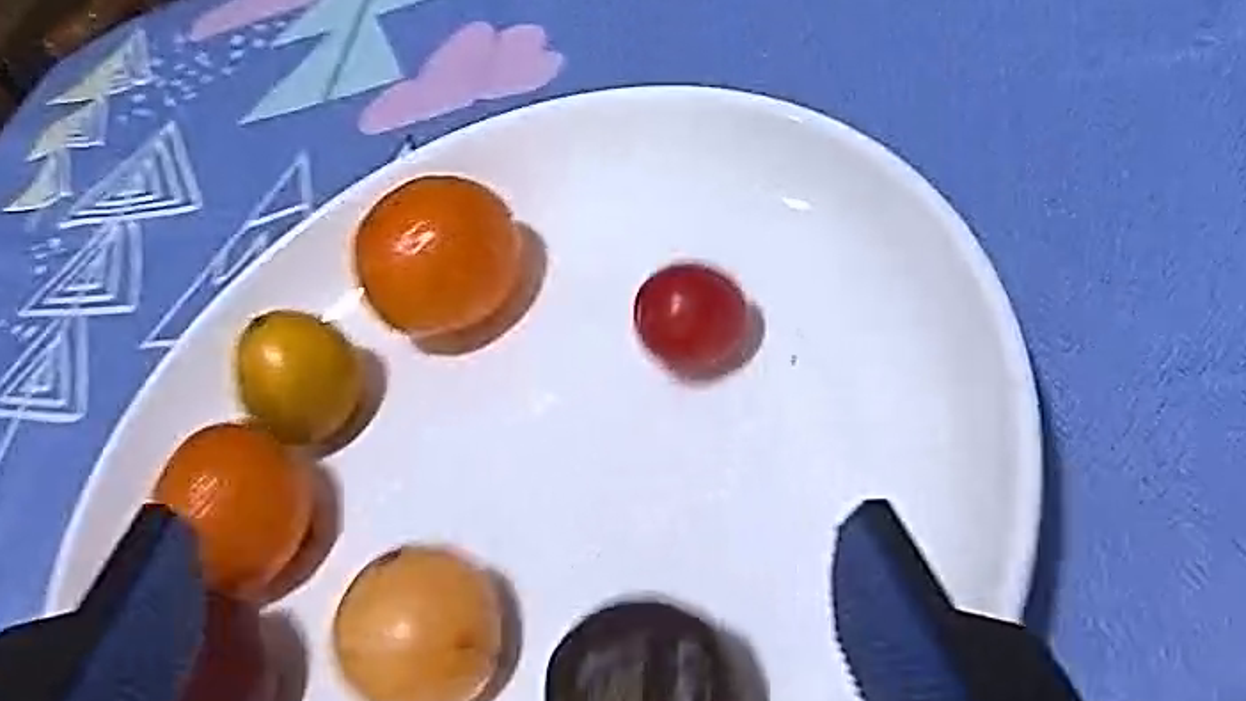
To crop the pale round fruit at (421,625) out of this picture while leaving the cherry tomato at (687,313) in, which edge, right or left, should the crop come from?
Left
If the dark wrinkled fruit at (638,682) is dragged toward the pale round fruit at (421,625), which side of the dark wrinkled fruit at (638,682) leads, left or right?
Left
